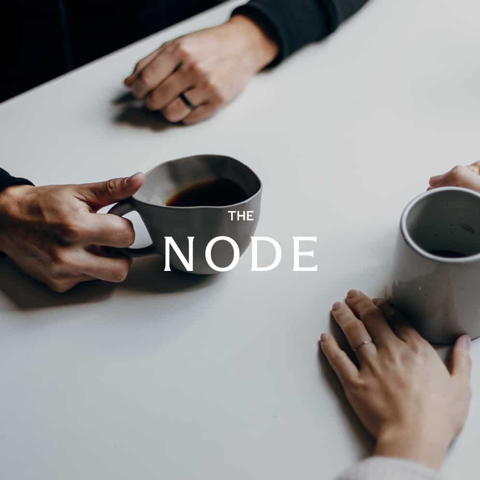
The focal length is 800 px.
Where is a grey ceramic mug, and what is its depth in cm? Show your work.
Position in the image: (194, 216)
Opposite edges: (110, 213), (259, 203)
Apparent span = sqrt((259 - 110)**2 + (213 - 203)**2) = 149 px
Real span ~ 12.0 cm
Distance = focal length * real span / apparent span = 800 * 12.0 / 149 = 64.4 cm
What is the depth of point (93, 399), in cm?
60.5
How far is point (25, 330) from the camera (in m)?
0.65
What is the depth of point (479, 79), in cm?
84.7
